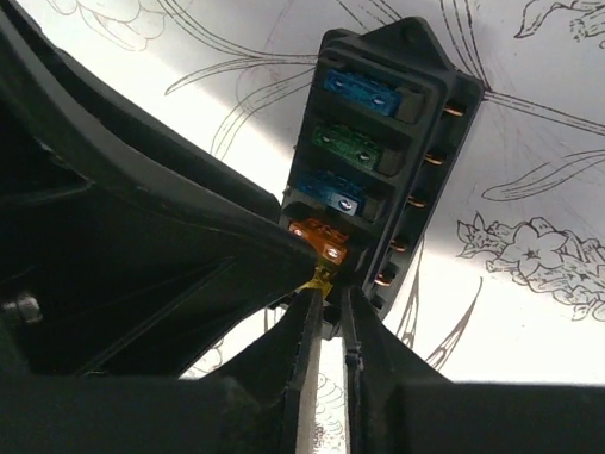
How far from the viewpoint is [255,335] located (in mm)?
223

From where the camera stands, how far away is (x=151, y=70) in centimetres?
19.4

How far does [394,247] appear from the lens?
0.494 feet

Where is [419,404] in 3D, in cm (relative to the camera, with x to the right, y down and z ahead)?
(1.0, 1.5, 3.8)

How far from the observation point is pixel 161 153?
120mm

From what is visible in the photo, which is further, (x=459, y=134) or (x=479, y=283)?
(x=479, y=283)

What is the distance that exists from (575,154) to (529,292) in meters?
0.048

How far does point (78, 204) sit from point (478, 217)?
4.70 inches

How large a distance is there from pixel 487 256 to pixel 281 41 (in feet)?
0.335

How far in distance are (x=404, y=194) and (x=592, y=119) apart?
0.187 feet

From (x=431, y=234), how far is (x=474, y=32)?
0.066 meters

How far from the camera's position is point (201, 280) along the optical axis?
109 millimetres

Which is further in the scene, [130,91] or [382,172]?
[130,91]

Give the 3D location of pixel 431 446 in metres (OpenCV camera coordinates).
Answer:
(0.011, 0.018, 0.038)

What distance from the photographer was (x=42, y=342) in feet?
0.294

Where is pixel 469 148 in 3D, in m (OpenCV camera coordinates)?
(0.053, -0.025, 0.146)

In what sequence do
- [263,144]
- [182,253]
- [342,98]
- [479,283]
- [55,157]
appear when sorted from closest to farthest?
[55,157], [182,253], [342,98], [479,283], [263,144]

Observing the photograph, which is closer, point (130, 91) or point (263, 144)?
point (263, 144)

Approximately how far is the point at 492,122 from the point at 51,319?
12.6 cm

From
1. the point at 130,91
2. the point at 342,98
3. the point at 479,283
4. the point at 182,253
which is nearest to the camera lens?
the point at 182,253

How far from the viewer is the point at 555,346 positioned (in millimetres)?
154

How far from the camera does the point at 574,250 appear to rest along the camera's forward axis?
0.463 feet

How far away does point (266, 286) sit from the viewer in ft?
0.429
